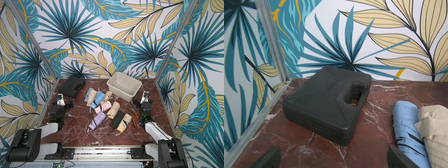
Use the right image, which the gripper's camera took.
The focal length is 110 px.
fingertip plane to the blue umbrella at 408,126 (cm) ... 11.7
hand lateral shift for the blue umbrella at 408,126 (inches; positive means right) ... 6.6
